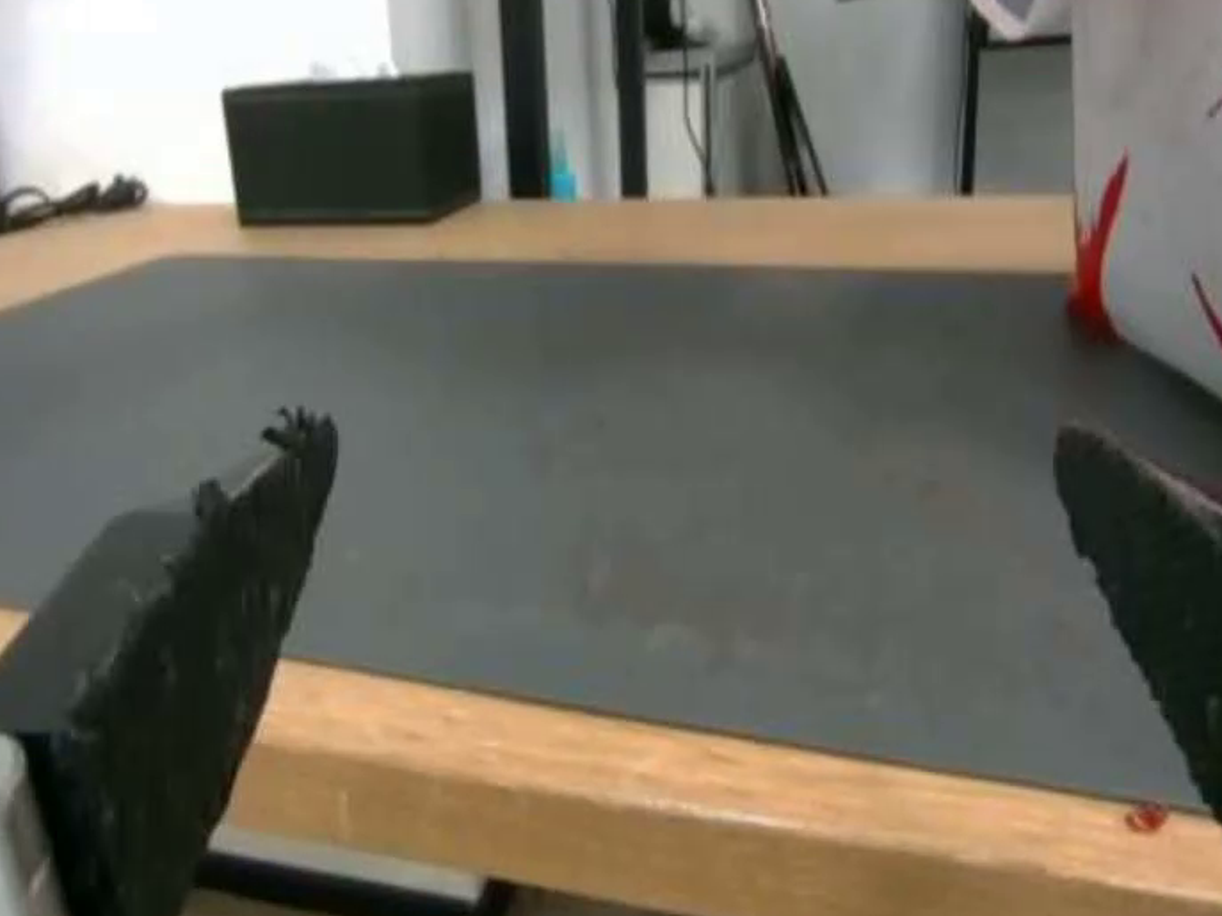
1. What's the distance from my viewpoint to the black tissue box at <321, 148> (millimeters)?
787 millimeters
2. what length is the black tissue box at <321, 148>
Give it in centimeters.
22.9 centimeters
